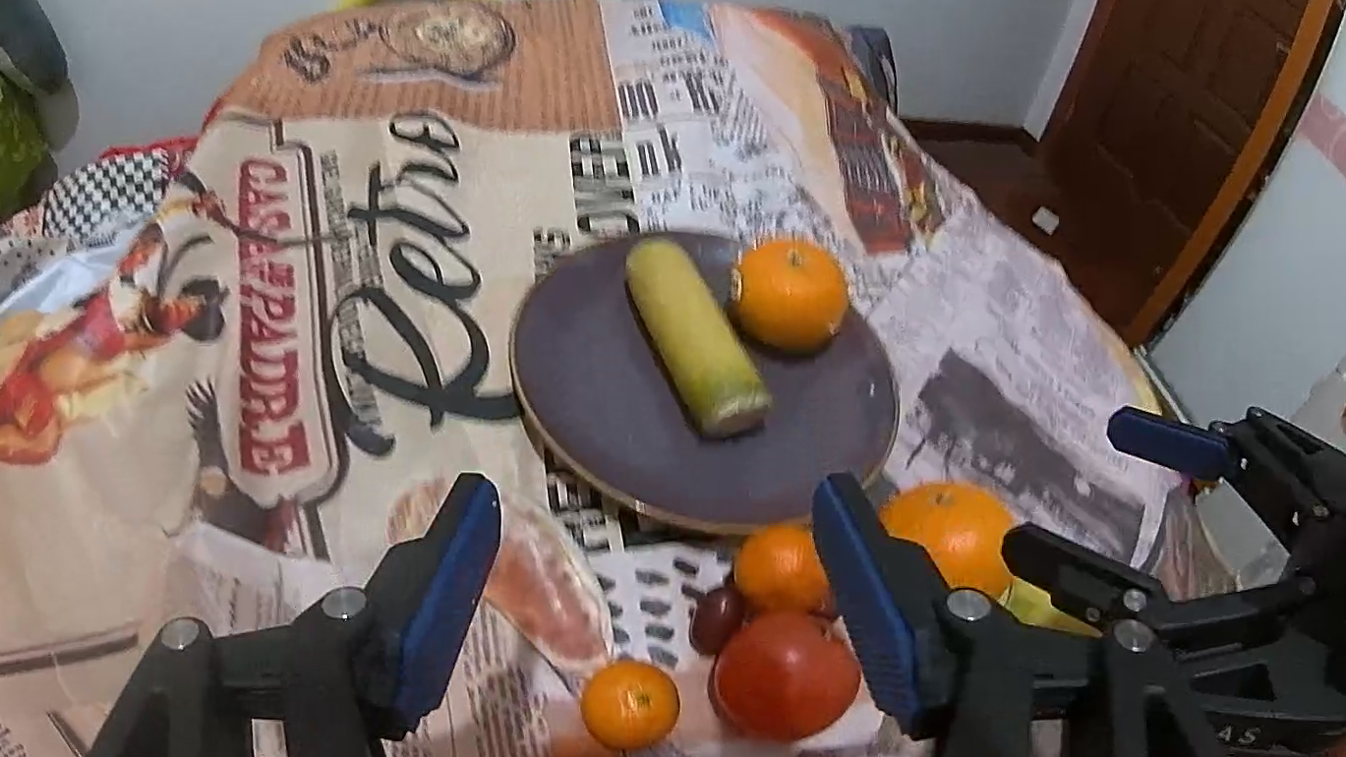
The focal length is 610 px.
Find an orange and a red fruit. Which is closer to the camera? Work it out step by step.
Orange: at (791, 292), depth ≈ 30.0 cm
Red fruit: at (786, 677), depth ≈ 17.0 cm
Depths: 17.0 < 30.0
Answer: red fruit
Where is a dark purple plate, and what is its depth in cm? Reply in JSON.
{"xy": [595, 389], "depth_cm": 28.3}
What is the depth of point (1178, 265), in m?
0.943
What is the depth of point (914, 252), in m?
0.404
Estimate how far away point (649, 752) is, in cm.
17.7
